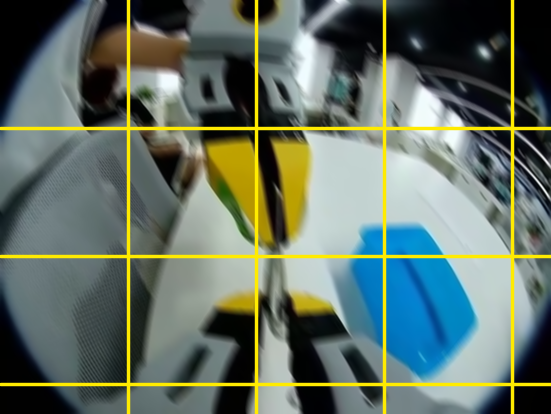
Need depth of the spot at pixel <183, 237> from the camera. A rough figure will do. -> 205 mm
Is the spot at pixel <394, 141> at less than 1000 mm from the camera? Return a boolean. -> false
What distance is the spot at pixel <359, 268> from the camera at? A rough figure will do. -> 184 mm
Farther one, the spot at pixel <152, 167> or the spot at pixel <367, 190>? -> the spot at pixel <367, 190>
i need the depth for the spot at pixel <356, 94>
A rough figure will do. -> 1961 mm
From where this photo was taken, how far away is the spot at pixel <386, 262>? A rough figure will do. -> 209 mm
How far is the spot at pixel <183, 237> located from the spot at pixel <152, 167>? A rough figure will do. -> 106 mm
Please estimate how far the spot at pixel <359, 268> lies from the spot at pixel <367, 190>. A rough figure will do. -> 236 mm
